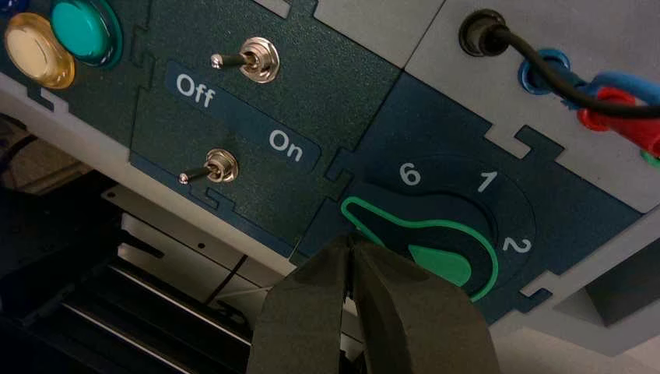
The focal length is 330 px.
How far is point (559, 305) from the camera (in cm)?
14.5
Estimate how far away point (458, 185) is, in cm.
12.9
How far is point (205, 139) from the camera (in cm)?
15.3
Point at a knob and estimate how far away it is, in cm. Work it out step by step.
Pixel: (255, 58)
Endpoints: (242, 71), (253, 37)
Span in the image = sqrt((253 - 242)^2 + (71 - 37)^2) = 36 px
True span: about 1.4 cm
Depth = focal length * true span / span in the image = 330 * 1.4 / 36 = 12.8 cm
